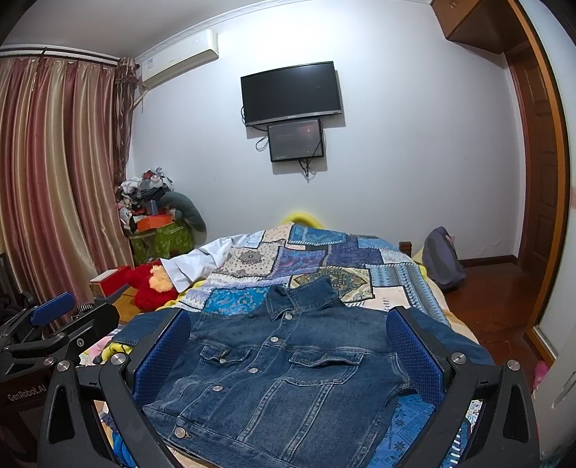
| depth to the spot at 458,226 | 1.57 meters |
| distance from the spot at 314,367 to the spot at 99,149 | 2.33 meters |
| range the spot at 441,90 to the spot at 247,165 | 1.75 meters |
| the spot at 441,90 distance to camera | 1.29 meters |
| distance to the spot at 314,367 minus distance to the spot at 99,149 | -1.13 meters |
